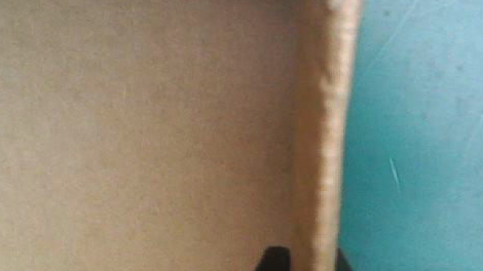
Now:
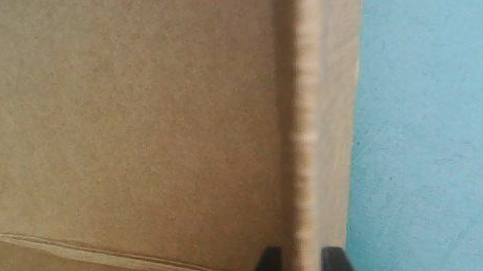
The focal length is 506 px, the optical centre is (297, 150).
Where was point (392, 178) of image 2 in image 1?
[461, 68]
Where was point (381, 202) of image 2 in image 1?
[448, 118]
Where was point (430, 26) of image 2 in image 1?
out of view
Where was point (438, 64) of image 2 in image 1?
out of view
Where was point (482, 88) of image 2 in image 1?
out of view
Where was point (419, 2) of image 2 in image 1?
out of view
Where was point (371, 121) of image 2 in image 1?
out of view
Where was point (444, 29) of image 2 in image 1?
out of view
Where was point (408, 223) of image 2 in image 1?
out of view
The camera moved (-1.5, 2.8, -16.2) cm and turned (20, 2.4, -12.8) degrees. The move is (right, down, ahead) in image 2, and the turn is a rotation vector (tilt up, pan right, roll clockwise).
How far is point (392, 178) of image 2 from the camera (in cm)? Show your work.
In image 1: (461, 68)
Lens distortion: small
With the camera's turn undone = (461, 68) rotated by (-20, -2.4, 12.8) degrees = (435, 282)
Shift in y = 282 - 178 = 104 px
Pixels from centre = 282 - 150 = 132 px
Depth = (focal length * move down - pixels from centre * move ahead) / shift = (506 * 2.8 - 132 * (-16.2)) / 104 = (1416.8 - (-2138.4)) / 104 = 3555.2 / 104 = 34.2 cm
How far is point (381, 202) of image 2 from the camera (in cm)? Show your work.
In image 1: (448, 118)
Lens distortion: small
With the camera's turn undone = (448, 118) rotated by (-20, -2.4, 12.8) degrees = (415, 331)
Shift in y = 331 - 202 = 129 px
Pixels from centre = 331 - 150 = 181 px
Depth = (focal length * move down - pixels from centre * move ahead) / shift = (506 * 2.8 - 181 * (-16.2)) / 129 = (1416.8 - (-2932.2)) / 129 = 4349 / 129 = 33.7 cm
